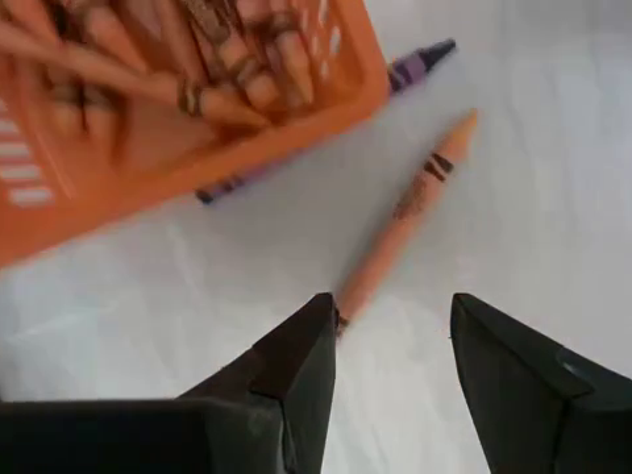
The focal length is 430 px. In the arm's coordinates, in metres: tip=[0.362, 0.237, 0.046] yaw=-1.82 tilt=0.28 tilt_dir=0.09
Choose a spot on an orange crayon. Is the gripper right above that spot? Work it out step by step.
Orange crayon: at (406, 217)
Spot straight below the gripper: (394, 288)
Offset right in the image ≈ 0.003 m
Offset up in the image ≈ 0.024 m
Image right, in the arm's axes = (cos(yaw), sin(yaw)) = (cos(-1.82), sin(-1.82)) = (-0.247, -0.969)
Image up, in the arm's axes = (-sin(yaw), cos(yaw)) = (0.969, -0.247)
Move = offset right × image right + offset up × image up = 0.003 × (-0.247, -0.969) + 0.024 × (0.969, -0.247) = (0.023, -0.009) m
Goal = tip + move = (0.362, 0.237) + (0.023, -0.009) = (0.385, 0.228) m
Length of the move = √(0.023² + (-0.009)²) = 0.025 m
Lined up (within 0.02 m)? 0.025 ≥ 0.02, so no
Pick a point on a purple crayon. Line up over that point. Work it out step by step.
Purple crayon: at (419, 63)
Spot straight below the gripper: (394, 288)
Offset right in the image ≈ 0.008 m
Offset up in the image ≈ 0.071 m
Image right, in the arm's axes = (cos(yaw), sin(yaw)) = (cos(-1.82), sin(-1.82)) = (-0.247, -0.969)
Image up, in the arm's axes = (-sin(yaw), cos(yaw)) = (0.969, -0.247)
Move = offset right × image right + offset up × image up = 0.008 × (-0.247, -0.969) + 0.071 × (0.969, -0.247) = (0.067, -0.025) m
Goal = tip + move = (0.362, 0.237) + (0.067, -0.025) = (0.429, 0.212) m
Length of the move = √(0.067² + (-0.025)²) = 0.072 m
Lined up to begin with (within 0.02 m)? 0.072 ≥ 0.02, so no
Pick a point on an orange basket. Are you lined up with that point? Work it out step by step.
Orange basket: at (87, 119)
Spot straight below the gripper: (394, 288)
Offset right in the image ≈ -0.093 m
Offset up in the image ≈ 0.055 m
Image right, in the arm's axes = (cos(yaw), sin(yaw)) = (cos(-1.82), sin(-1.82)) = (-0.247, -0.969)
Image up, in the arm's axes = (-sin(yaw), cos(yaw)) = (0.969, -0.247)
Move = offset right × image right + offset up × image up = -0.093 × (-0.247, -0.969) + 0.055 × (0.969, -0.247) = (0.076, 0.077) m
Goal = tip + move = (0.362, 0.237) + (0.076, 0.077) = (0.438, 0.314) m
Length of the move = √(0.076² + 0.077²) = 0.108 m
Lined up (within 0.02 m)? 0.108 ≥ 0.02, so no
